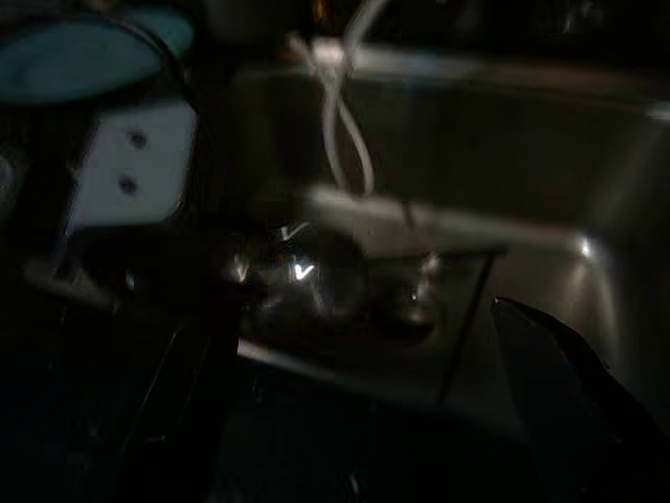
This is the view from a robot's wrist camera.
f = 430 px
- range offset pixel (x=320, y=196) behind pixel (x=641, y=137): 178 millimeters.
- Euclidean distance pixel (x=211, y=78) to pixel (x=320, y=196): 199 millimeters.
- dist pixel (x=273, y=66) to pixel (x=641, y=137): 383 millimeters.
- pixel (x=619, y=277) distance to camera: 437 millimeters.
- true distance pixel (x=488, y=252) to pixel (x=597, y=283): 118 millimeters.
